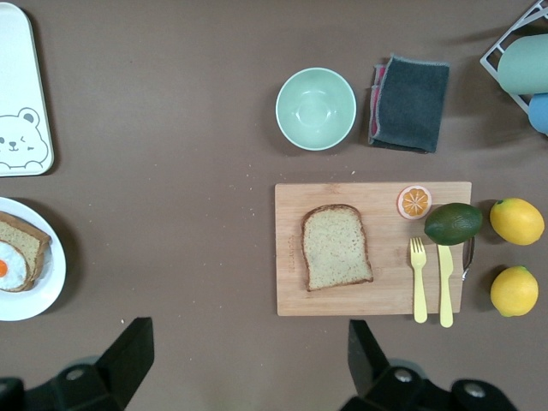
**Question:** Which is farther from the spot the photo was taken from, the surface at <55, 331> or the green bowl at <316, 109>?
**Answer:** The surface at <55, 331>.

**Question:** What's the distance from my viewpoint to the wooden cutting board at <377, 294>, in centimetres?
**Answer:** Roughly 58.7 centimetres.

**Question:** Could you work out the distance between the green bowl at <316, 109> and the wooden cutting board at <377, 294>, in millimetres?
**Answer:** Roughly 339 millimetres.

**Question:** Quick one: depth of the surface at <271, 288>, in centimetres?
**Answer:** Roughly 60.2 centimetres.

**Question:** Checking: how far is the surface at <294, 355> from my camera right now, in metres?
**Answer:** Roughly 0.626 metres.

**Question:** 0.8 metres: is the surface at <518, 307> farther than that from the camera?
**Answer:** No.

